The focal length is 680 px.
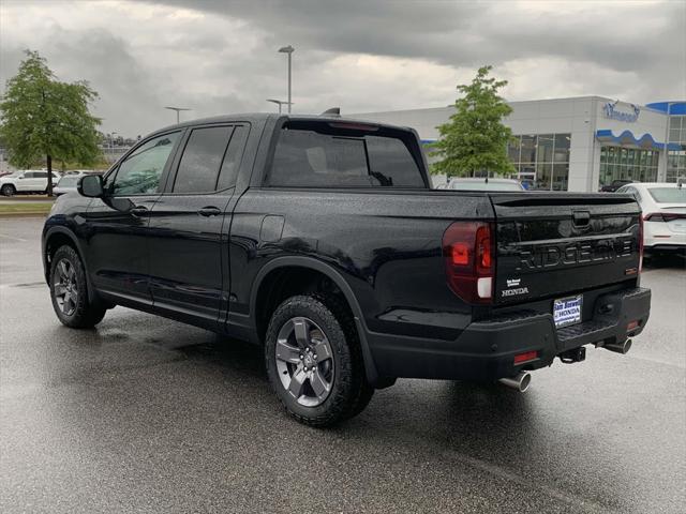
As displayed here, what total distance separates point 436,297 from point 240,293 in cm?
155

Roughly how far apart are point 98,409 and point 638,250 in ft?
12.1

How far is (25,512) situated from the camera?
9.98 ft

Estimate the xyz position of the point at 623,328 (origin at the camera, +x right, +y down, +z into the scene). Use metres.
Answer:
(1.71, 0.44, 4.15)

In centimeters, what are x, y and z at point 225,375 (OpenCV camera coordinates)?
(-90, 91, 520)

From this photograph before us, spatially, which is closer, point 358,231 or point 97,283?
point 358,231

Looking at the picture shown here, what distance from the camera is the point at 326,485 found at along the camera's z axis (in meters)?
3.35

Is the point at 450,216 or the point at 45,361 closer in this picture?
the point at 450,216

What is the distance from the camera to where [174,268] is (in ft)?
16.4

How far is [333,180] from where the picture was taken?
4.80 m

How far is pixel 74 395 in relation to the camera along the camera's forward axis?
4.64 meters

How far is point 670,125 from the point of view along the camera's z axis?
206ft

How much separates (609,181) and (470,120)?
21132 millimetres

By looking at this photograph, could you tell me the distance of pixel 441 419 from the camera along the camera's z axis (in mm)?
4328

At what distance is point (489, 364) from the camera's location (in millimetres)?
3305

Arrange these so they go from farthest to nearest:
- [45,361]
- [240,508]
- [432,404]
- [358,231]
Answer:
1. [45,361]
2. [432,404]
3. [358,231]
4. [240,508]

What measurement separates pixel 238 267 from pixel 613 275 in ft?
7.81

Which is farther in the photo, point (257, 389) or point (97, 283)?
point (97, 283)

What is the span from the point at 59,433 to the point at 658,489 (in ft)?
10.8

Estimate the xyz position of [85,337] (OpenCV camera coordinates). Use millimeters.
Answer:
(-2390, 750, 6297)

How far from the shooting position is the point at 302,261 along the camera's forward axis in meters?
3.96

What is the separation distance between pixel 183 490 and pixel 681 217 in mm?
11236

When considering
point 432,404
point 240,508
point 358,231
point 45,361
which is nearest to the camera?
point 240,508
